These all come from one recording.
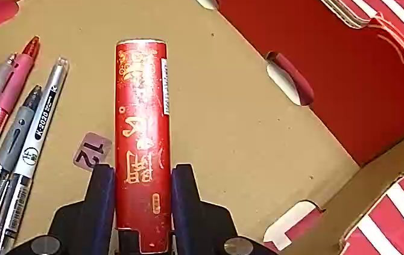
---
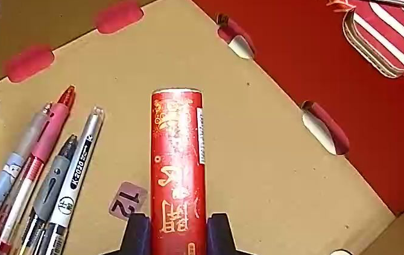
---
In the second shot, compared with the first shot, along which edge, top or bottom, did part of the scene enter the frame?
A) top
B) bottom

A

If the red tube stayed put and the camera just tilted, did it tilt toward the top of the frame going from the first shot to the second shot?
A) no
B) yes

B

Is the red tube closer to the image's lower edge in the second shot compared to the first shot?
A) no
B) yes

B

